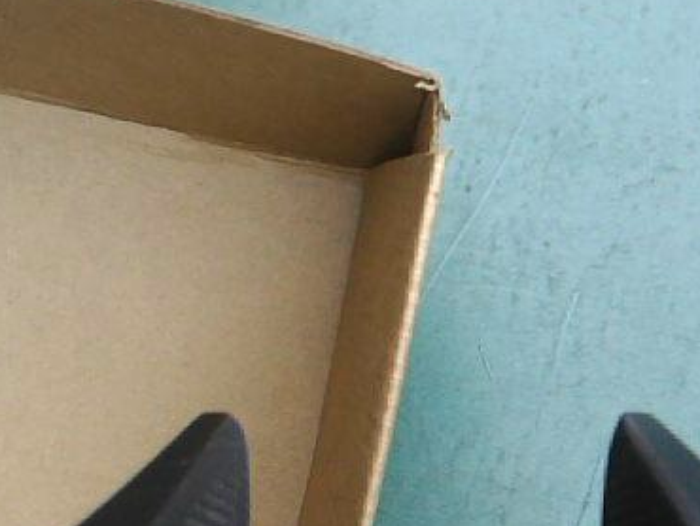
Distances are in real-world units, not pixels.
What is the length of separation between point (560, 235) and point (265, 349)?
3.98 inches

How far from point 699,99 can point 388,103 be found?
0.426 feet

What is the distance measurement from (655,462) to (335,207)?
0.668 ft

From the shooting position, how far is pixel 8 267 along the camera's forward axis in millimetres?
296

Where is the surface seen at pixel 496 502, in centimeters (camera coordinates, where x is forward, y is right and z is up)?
(29.6, 4.6, -7.6)

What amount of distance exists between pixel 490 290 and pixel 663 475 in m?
0.200

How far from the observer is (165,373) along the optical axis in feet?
0.973

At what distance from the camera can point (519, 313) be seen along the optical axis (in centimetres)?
29.8

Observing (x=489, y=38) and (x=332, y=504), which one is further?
(x=489, y=38)

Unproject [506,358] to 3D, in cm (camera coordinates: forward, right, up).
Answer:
(29.8, 5.0, -3.1)

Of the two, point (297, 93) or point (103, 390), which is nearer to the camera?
point (297, 93)

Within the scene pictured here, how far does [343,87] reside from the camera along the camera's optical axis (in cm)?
22.1

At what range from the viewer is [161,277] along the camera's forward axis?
0.297m

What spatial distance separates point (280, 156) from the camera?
29.6 centimetres

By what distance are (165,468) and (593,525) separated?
0.224 meters

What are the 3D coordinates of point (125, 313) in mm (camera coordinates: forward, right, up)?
(297, -69, -15)

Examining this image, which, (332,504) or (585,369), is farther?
(585,369)

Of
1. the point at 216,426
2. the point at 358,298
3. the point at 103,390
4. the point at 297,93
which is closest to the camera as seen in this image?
the point at 216,426

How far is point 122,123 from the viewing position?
29.8 centimetres

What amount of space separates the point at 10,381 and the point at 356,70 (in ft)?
0.517

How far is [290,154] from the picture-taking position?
294 millimetres

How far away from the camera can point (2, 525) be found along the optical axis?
291 millimetres

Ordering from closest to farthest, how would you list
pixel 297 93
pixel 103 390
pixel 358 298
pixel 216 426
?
pixel 216 426, pixel 297 93, pixel 358 298, pixel 103 390
